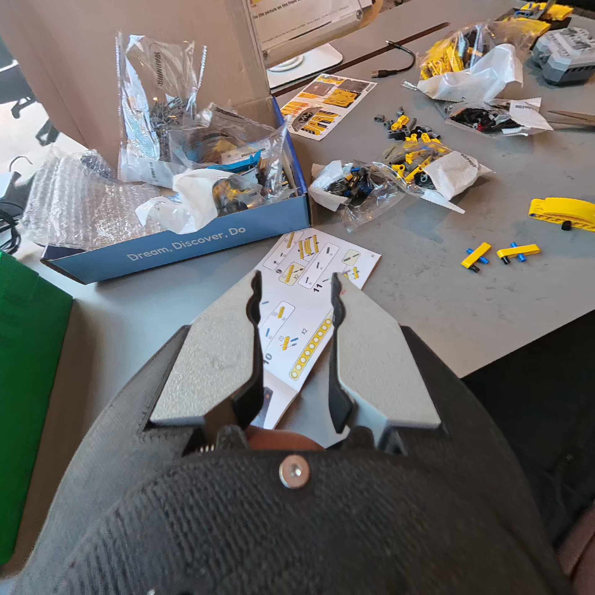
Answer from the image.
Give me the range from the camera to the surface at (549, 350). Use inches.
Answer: 12 inches
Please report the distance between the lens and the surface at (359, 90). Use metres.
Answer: 0.47 metres
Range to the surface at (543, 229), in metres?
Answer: 0.28 metres
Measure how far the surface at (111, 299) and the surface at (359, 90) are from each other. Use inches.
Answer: 22 inches
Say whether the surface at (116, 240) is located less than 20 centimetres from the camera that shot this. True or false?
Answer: False
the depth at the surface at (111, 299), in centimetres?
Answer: 33 centimetres
